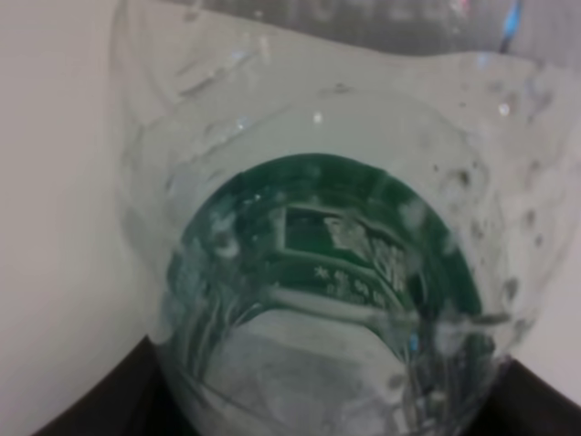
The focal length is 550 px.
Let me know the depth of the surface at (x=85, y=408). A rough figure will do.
4 inches

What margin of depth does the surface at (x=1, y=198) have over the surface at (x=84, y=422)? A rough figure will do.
5 inches

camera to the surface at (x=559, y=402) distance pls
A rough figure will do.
3 inches

